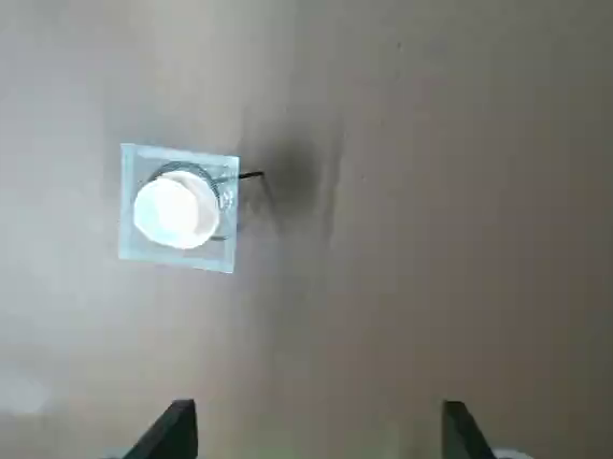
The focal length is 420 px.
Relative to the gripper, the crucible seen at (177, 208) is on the left.
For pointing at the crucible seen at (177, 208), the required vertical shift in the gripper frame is up.
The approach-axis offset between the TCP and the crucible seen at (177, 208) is 0.295 metres.
